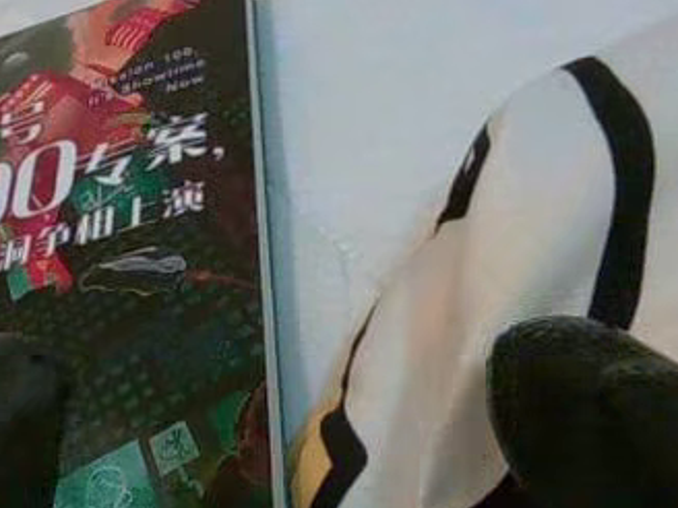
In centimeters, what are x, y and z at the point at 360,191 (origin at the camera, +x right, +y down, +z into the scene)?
(0.4, -1.3, 18.3)

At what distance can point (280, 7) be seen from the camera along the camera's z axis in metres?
0.226

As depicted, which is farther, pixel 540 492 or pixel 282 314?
pixel 282 314

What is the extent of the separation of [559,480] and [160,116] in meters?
0.143

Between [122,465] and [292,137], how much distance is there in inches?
3.56

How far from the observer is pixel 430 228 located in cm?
16.8

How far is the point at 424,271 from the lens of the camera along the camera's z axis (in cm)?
14.5

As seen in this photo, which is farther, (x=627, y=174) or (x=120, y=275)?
(x=120, y=275)

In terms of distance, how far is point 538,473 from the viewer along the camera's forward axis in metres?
0.091

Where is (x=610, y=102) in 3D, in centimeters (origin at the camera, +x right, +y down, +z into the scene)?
(4.2, -2.4, 14.1)

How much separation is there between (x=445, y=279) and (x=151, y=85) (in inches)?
4.22

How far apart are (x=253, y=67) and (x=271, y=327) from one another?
0.079 meters

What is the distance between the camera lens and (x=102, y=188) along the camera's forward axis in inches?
7.51

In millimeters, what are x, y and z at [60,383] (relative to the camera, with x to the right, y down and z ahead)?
(-30, 14, 86)

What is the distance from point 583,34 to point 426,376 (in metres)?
0.093

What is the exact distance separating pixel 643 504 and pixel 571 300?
0.052 meters

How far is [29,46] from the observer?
23.6cm

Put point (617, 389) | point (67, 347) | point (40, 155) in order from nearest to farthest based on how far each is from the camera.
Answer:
point (617, 389)
point (67, 347)
point (40, 155)

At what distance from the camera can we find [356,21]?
21.4 centimetres

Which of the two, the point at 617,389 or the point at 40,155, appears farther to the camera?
the point at 40,155

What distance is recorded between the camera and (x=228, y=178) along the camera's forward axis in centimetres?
18.1

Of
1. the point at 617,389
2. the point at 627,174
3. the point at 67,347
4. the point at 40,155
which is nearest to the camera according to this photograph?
the point at 617,389

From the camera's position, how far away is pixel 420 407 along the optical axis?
12.7 cm
